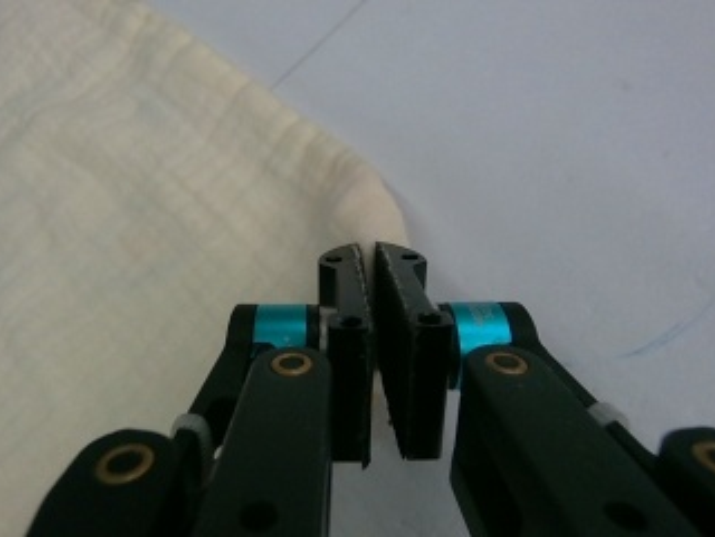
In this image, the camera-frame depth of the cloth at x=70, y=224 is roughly fourteen centimetres.
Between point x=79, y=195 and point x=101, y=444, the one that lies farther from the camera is point x=79, y=195.
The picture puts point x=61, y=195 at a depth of fifteen centimetres.
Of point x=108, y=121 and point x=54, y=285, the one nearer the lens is point x=54, y=285.
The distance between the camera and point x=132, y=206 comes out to fourteen centimetres.
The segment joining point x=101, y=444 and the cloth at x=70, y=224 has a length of eleven centimetres.
